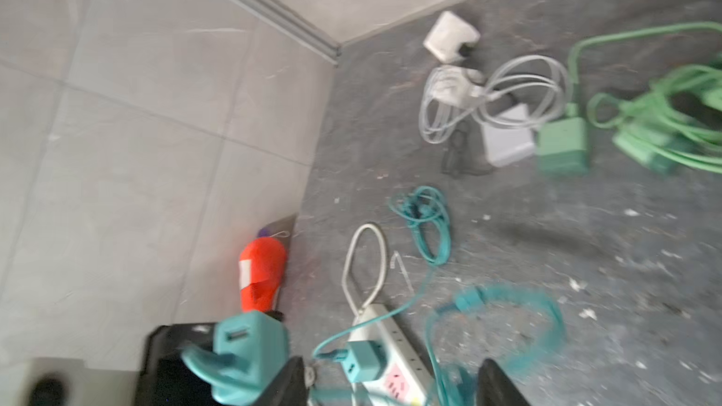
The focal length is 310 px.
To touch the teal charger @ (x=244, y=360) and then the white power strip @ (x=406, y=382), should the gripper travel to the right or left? right
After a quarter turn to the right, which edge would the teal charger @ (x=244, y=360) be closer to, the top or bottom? top
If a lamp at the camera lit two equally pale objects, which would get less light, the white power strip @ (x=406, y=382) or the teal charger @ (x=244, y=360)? the white power strip
